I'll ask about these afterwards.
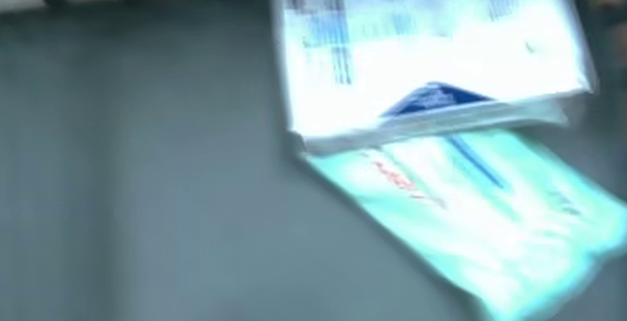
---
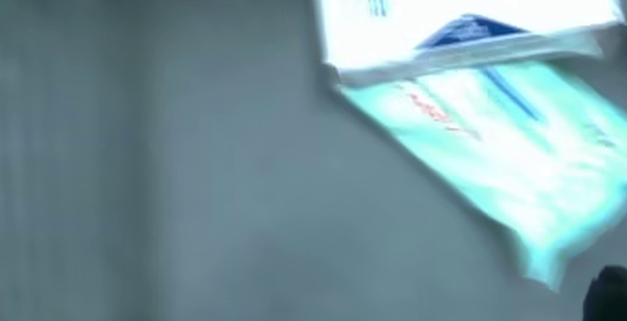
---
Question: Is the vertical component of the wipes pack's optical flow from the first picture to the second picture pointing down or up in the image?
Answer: up

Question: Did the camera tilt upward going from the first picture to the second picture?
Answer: no

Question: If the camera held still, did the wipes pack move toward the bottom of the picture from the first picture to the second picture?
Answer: no

